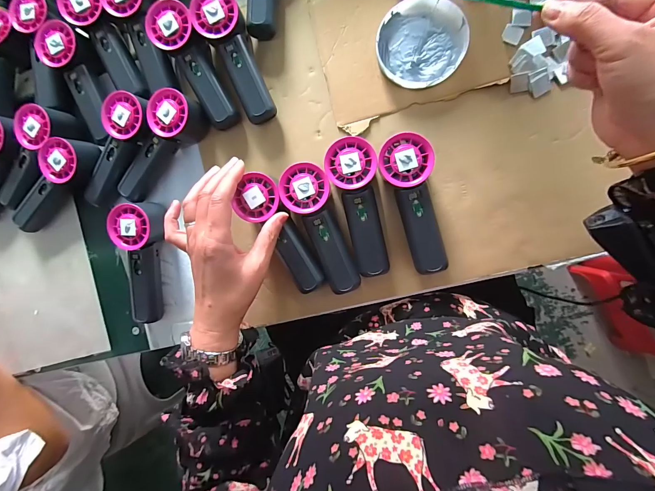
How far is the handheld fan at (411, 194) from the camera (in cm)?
36.2
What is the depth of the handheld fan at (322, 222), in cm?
37.8
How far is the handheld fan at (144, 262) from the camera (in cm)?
41.3
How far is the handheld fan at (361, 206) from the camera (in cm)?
37.1
